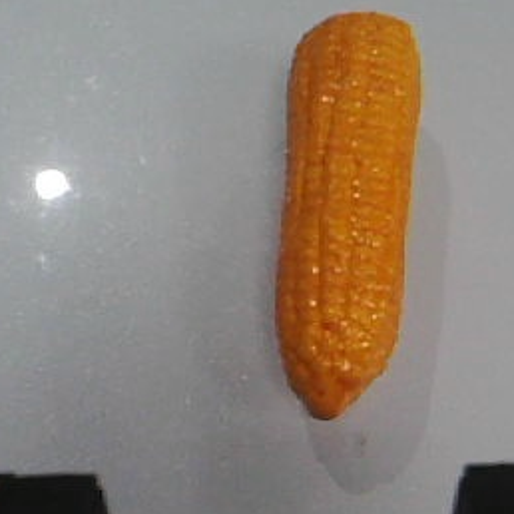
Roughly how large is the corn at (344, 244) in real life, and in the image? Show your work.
Physical span ≈ 13.1 cm
Edges: (334, 416), (359, 12)
Span in pixels = sqrt((359 - 334)^2 + (416 - 12)^2) = 405 px
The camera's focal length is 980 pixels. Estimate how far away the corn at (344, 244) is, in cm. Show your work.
Depth = focal length * physical span / span in pixels = 980 * 13.1 / 405 = 31.7 cm
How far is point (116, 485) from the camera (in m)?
0.30
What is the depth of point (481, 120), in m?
0.35
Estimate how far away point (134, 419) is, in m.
0.31
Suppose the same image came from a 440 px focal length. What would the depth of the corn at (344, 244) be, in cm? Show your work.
Depth = focal length * physical span / span in pixels = 440 * 13.1 / 405 = 14.2 cm
